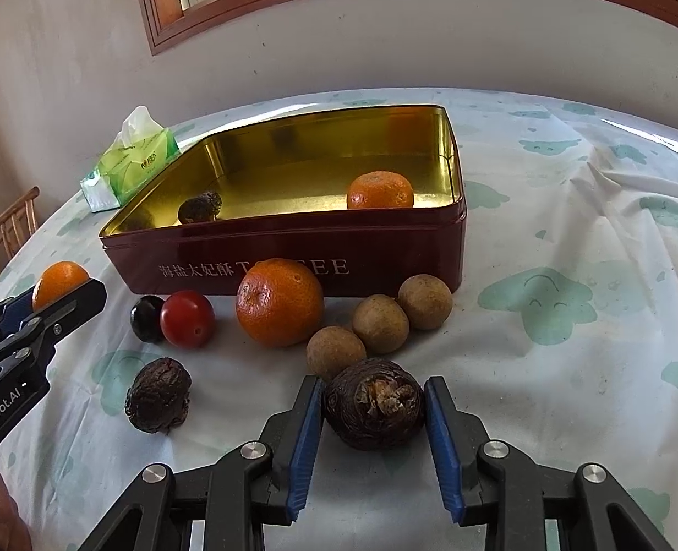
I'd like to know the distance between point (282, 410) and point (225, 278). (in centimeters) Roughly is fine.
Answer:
I'd say 9 cm.
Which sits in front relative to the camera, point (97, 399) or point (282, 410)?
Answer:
Point (282, 410) is nearer the lens.
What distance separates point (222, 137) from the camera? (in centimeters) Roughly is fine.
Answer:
Its depth is about 31 cm.
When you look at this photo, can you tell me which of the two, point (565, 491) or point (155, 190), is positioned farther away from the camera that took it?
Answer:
That's point (155, 190).
